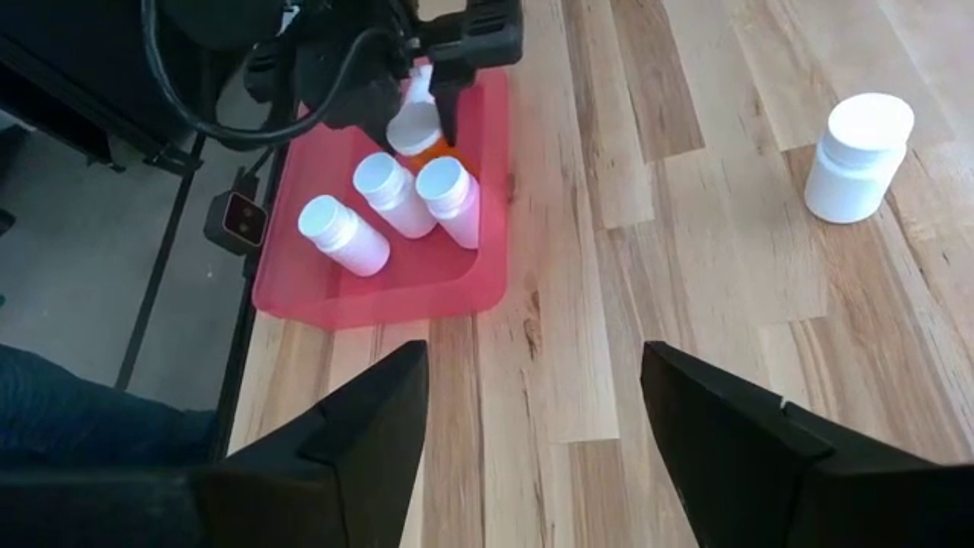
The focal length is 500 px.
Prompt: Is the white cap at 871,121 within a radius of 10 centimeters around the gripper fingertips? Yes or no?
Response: No.

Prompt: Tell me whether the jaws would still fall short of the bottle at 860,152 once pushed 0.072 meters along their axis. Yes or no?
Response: Yes.

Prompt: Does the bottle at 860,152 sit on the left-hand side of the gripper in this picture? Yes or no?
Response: No.

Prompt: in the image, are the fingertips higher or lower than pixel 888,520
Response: Higher.

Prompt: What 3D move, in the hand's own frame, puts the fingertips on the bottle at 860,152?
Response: Right 17.1 centimeters, up 2.6 centimeters, forward 15.5 centimeters.

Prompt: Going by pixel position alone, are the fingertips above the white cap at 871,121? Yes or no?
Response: No.

